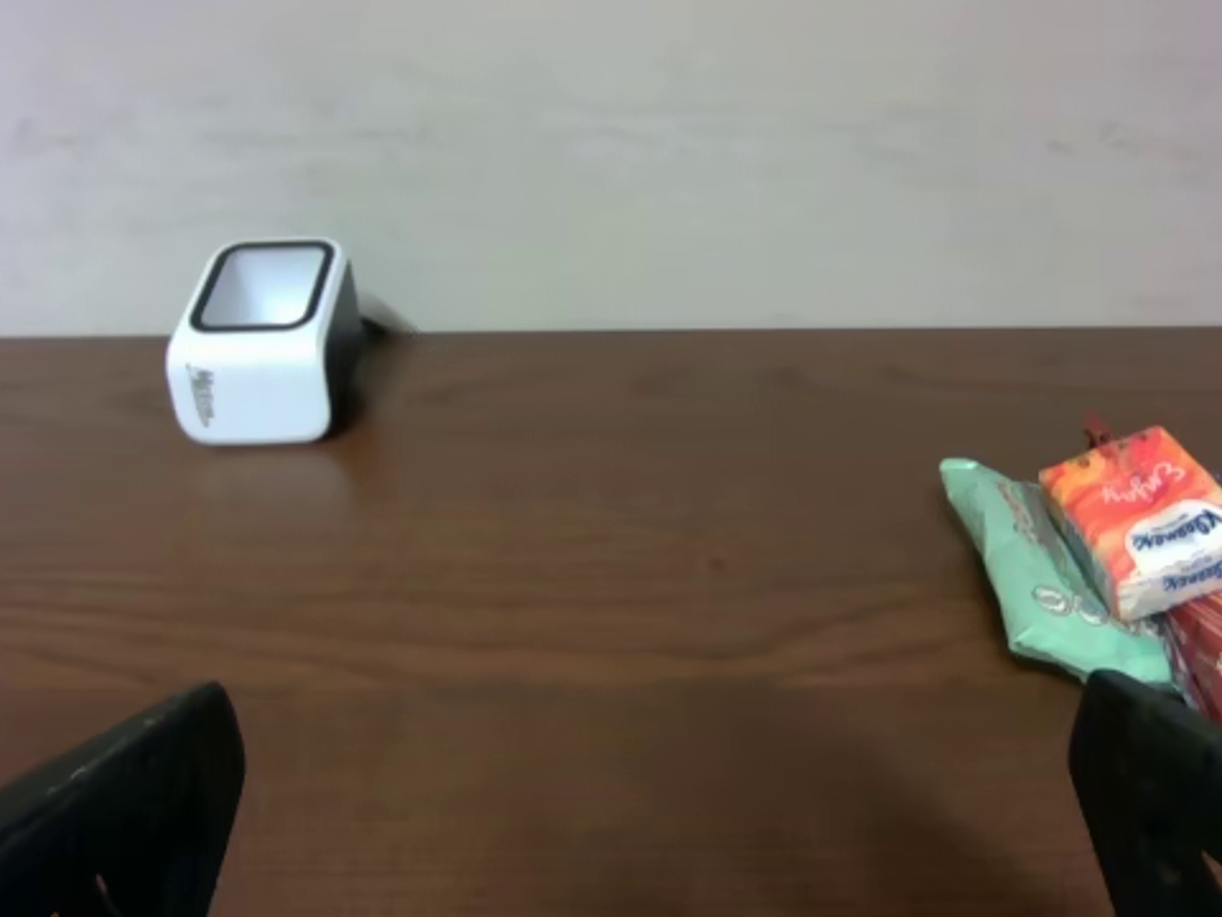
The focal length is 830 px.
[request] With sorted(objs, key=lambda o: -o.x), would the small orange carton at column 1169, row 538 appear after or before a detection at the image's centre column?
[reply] before
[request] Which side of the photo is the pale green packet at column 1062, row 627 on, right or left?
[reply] right
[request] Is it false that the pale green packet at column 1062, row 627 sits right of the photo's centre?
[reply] no
